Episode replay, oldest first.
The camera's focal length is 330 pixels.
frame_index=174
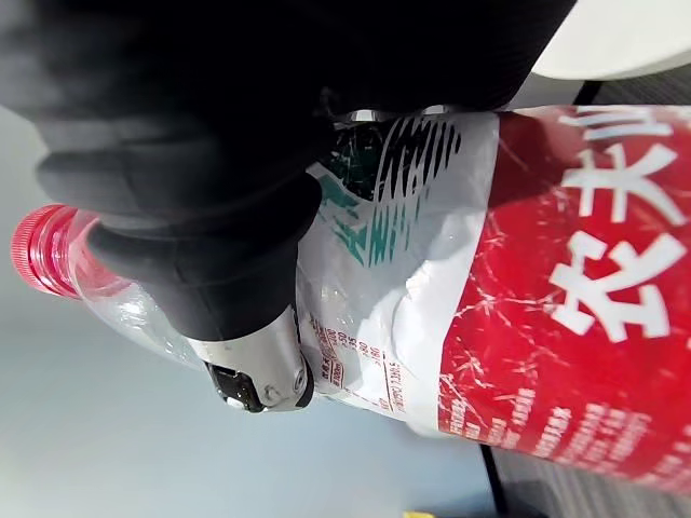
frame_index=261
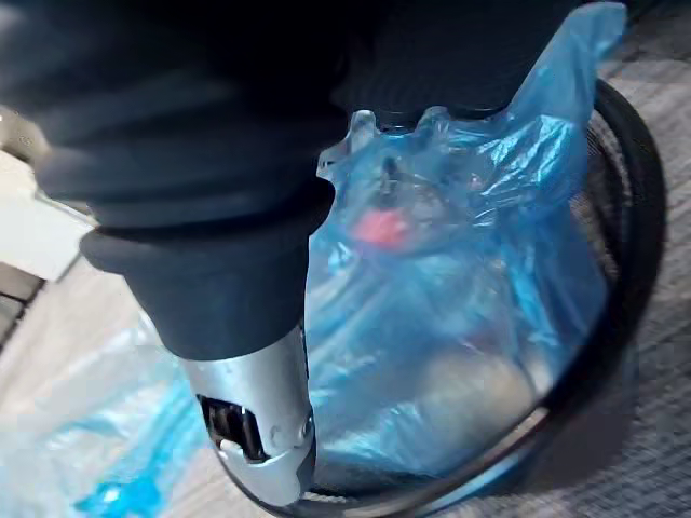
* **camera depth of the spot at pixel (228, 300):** 64 mm
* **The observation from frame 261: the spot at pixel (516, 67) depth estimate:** 65 mm
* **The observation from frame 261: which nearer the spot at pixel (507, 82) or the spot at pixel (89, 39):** the spot at pixel (89, 39)
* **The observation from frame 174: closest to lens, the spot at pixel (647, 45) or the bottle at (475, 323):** the bottle at (475, 323)
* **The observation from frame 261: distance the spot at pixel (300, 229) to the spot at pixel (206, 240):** 17 mm
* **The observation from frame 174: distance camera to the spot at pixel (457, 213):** 66 mm
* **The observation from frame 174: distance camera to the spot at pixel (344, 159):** 73 mm
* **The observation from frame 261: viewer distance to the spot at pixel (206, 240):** 56 mm
